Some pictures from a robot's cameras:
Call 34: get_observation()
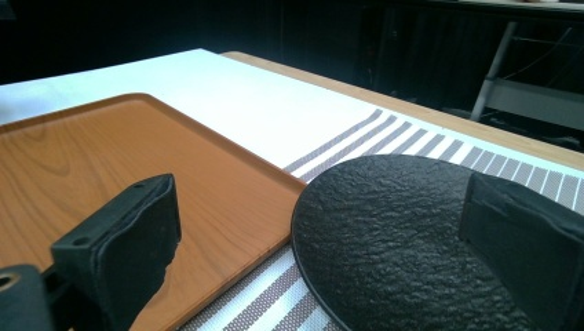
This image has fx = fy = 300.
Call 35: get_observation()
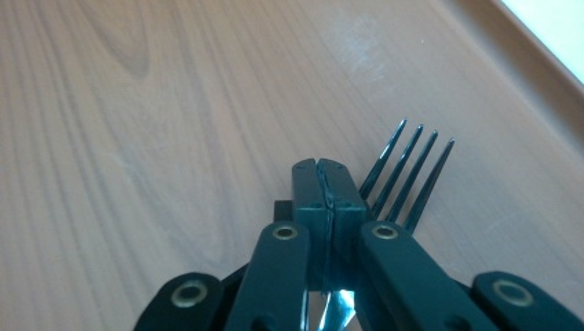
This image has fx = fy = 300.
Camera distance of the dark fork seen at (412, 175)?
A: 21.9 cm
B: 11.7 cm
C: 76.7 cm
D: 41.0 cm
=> B
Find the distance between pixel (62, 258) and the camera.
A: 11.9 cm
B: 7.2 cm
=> A
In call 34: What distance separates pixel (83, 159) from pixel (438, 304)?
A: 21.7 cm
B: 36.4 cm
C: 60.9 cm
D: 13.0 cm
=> B
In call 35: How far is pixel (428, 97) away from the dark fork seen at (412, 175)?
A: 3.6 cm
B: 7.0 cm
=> A
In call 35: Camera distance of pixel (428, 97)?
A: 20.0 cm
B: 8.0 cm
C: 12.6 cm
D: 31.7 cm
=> C
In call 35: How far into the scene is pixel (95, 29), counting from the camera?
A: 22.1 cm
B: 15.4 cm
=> B
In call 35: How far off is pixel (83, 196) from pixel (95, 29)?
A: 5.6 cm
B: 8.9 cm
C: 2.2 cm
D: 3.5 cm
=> B
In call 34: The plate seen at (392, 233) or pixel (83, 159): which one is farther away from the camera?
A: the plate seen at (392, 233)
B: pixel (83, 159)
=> B
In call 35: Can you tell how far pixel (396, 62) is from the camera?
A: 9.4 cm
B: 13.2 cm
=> B
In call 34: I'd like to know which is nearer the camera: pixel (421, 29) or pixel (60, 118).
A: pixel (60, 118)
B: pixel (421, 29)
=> A
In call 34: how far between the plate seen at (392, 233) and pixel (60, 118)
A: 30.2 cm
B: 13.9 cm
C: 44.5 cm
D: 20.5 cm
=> C
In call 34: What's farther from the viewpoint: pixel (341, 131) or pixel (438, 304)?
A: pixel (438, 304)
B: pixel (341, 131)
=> B
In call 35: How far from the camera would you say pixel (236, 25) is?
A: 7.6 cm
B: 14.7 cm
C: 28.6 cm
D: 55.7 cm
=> B
